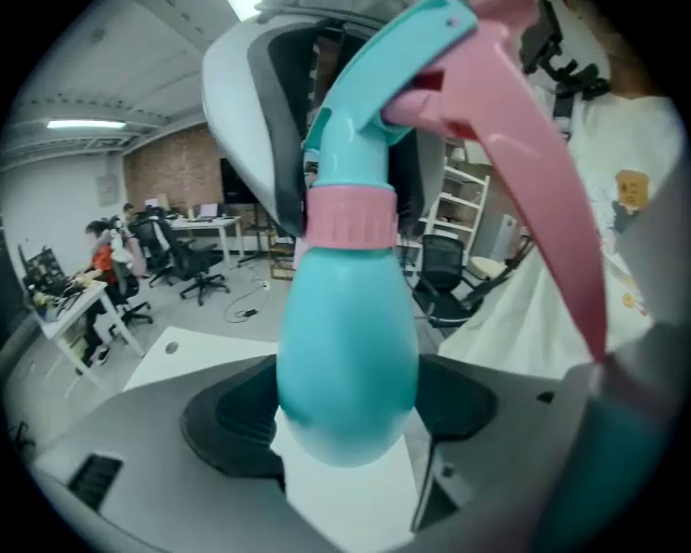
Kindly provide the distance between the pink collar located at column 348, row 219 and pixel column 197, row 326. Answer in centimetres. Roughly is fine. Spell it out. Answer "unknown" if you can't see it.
Two hundred eight centimetres.
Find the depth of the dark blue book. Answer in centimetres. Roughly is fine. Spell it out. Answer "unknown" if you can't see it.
unknown
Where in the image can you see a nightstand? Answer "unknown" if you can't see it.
unknown
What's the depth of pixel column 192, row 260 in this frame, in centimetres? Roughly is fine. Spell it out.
One hundred forty-two centimetres.
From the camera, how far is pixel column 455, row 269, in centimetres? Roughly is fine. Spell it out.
One hundred forty-one centimetres.
